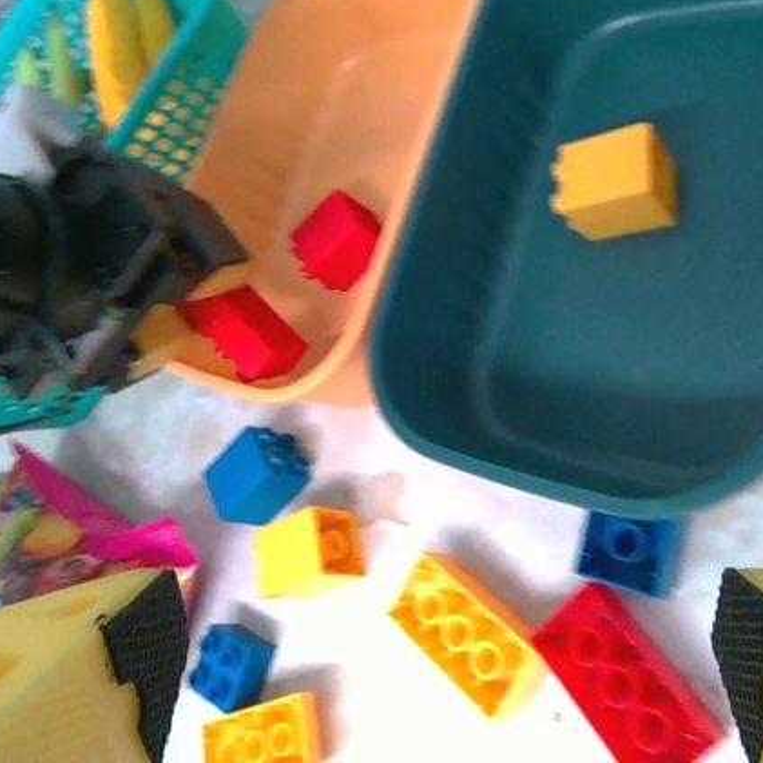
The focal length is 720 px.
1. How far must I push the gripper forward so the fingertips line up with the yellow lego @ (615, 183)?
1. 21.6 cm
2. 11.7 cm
1.
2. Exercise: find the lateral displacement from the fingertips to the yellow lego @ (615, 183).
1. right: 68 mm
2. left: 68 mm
1.
